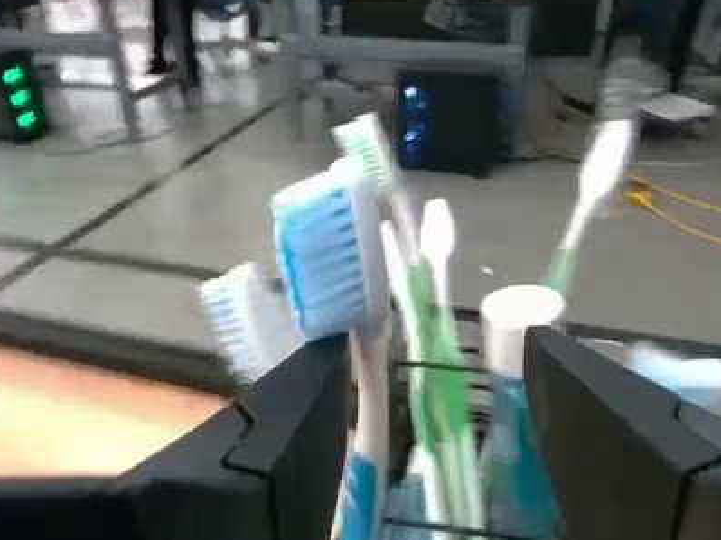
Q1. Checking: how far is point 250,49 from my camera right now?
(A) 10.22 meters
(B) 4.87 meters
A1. (B) 4.87 meters

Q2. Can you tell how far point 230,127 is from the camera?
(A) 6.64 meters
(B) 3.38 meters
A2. (B) 3.38 meters

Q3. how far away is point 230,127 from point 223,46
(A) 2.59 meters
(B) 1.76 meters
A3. (B) 1.76 meters

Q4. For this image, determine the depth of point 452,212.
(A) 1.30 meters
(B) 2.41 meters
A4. (B) 2.41 meters

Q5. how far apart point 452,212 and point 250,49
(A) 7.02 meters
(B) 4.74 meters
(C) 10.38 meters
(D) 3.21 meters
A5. (D) 3.21 meters

